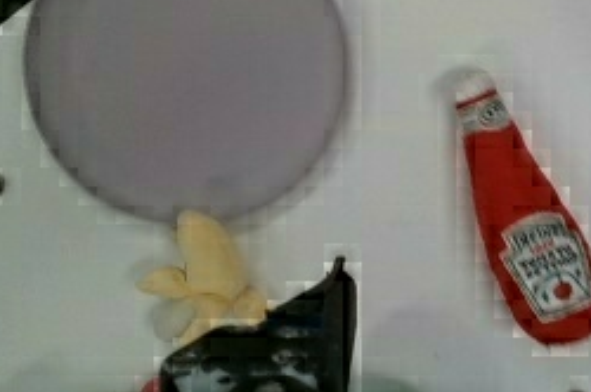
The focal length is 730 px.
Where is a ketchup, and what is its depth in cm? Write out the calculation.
Location: (540, 253)
Opposite edges: (456, 91), (580, 338)
Size in the image = sqrt((580 - 456)^2 + (338 - 91)^2) = 276 px
True size ≈ 19.9 cm
Distance = focal length * true size / size in the image = 730 * 19.9 / 276 = 52.6 cm
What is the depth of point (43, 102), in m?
0.516
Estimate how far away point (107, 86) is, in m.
0.520
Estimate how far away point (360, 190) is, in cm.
54.2
